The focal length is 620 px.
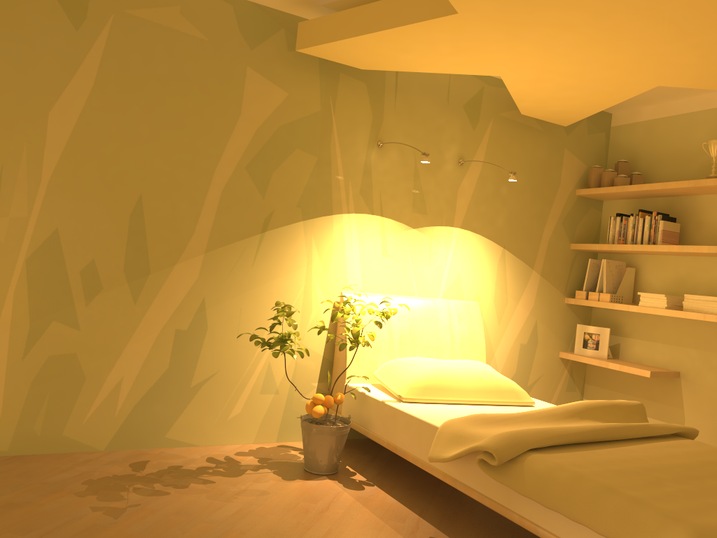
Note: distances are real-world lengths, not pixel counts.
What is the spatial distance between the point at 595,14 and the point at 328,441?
2237 millimetres

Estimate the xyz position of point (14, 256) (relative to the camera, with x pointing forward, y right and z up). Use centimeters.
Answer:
(286, -158, 6)

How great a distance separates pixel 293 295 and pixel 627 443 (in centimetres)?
186

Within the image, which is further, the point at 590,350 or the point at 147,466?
the point at 590,350

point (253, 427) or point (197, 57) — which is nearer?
point (197, 57)

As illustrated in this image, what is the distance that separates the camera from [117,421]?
3111mm

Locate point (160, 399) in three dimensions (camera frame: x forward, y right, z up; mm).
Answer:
(3208, -1022, -675)

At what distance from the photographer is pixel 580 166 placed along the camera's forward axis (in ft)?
15.0

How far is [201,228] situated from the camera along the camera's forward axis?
3265mm

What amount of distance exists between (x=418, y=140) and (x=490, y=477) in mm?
2267

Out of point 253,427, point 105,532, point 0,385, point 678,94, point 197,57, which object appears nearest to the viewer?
point 105,532

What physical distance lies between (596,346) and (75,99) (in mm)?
3638

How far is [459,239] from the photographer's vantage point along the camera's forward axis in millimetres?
4083

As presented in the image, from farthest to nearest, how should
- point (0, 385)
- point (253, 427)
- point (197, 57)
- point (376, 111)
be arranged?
point (376, 111) → point (253, 427) → point (197, 57) → point (0, 385)

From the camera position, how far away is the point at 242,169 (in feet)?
11.0

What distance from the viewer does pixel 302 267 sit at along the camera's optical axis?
3554 mm

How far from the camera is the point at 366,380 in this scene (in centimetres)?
355

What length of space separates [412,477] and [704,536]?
169 centimetres

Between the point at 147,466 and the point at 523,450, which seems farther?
the point at 147,466

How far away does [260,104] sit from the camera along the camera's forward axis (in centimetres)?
339

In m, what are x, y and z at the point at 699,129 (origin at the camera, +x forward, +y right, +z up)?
(4.09, 2.25, 0.92)

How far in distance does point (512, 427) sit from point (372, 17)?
1.99 m

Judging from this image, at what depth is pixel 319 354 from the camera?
363 cm
